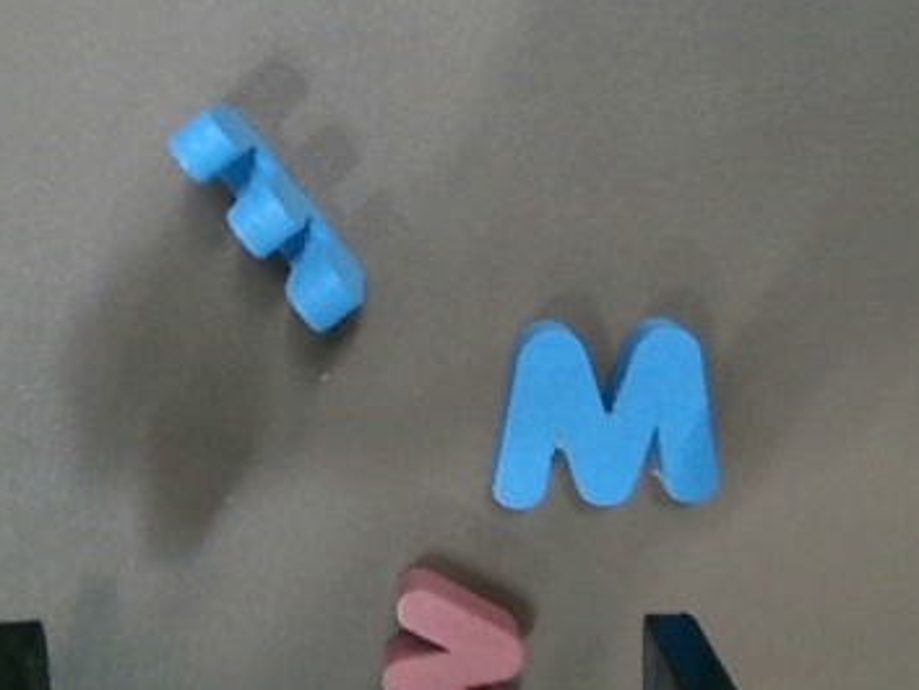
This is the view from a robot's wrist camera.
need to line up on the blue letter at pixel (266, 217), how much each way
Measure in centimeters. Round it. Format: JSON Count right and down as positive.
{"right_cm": -1, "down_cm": -7}
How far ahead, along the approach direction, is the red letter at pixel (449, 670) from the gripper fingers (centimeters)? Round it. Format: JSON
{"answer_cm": 1}
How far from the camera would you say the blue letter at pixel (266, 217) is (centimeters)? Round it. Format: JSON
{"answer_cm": 14}
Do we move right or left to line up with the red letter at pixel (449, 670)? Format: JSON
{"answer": "right"}
